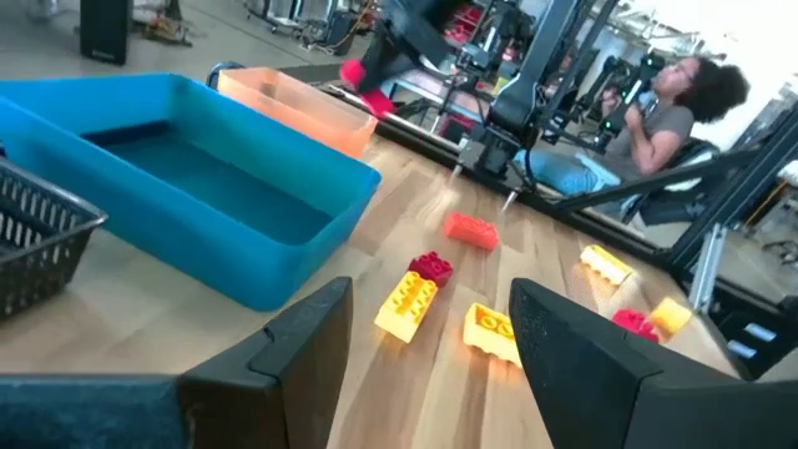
Input: Left or right of the claw is the orange block at [469, 230]? Reply in plain English.
Output: Measured against the claw, the orange block at [469, 230] lies right.
Input: Is the yellow block at [403, 311] less than 9 centimeters from the gripper's fingertips?
Output: No.
Input: So is the black slotted bin at [51, 220] left of the fingers, or right of them? Reply in plain English.
Output: Aligning the TCP with the black slotted bin at [51, 220] requires a shift to the left.
Input: how much further forward from the fingertips to the black slotted bin at [51, 220]
Answer in centimetres. Round it. Reply in plain English.
Output: The black slotted bin at [51, 220] lies ahead of the gripper tips, along the gripper axis, by 13 centimeters.
Input: Give the straight-line distance between the red block at [428, 266] and the tool tip. Answer in centimetres. Round it. Reply in plain English.
Output: The gap from the gripper tips to the red block at [428, 266] is around 28 centimeters.
